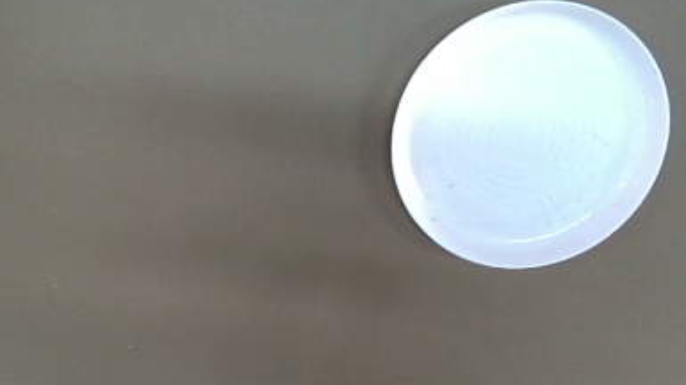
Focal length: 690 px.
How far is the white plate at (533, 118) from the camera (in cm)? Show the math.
Physical size ≈ 18.5 cm
Edge pixels: (430, 234), (632, 32)
Apparent size = √((632 - 430)² + (234 - 32)²) = 286 px
Depth = focal length × physical size / apparent size = 690 × 18.5 / 286 = 44.6 cm
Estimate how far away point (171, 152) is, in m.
0.51
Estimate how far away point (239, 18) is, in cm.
47.2
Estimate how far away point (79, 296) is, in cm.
56.5
